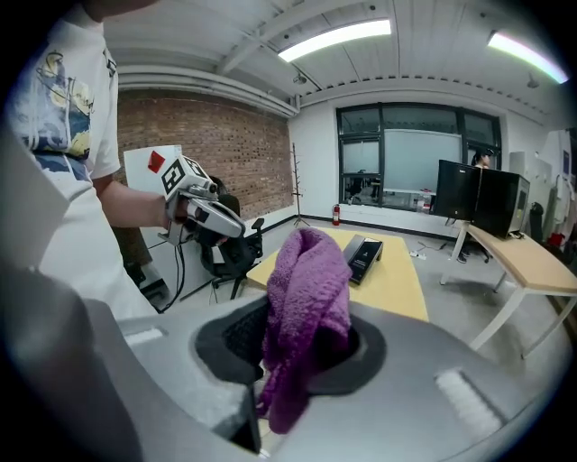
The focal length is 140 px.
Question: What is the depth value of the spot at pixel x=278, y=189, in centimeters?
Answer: 273 cm.

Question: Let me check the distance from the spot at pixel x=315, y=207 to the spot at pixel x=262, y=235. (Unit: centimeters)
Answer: 131 cm.

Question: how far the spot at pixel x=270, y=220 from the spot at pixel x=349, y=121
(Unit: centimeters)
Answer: 256 cm.

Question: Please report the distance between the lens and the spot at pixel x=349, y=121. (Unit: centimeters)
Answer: 220 cm.

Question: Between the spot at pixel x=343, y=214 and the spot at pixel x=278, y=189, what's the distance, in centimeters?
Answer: 142 cm.

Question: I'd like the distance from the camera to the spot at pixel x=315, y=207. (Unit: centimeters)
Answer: 298 cm.

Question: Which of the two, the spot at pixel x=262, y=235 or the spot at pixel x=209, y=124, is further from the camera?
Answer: The spot at pixel x=262, y=235.

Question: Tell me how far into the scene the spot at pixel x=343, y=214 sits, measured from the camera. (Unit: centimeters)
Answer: 270 cm.

